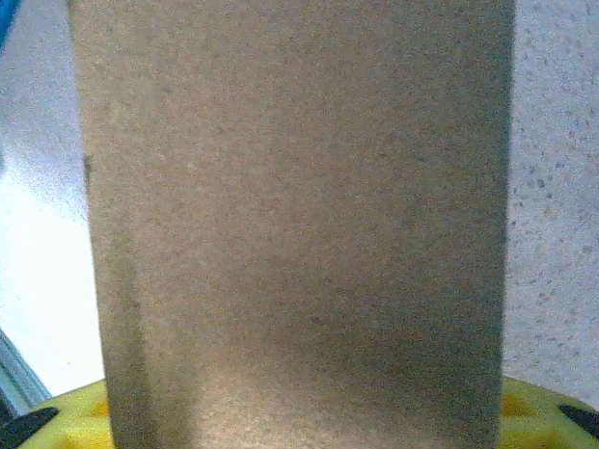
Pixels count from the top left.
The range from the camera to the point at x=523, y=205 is 20 centimetres.
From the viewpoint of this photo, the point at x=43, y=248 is 39 centimetres away.
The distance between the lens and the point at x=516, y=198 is 20 centimetres.
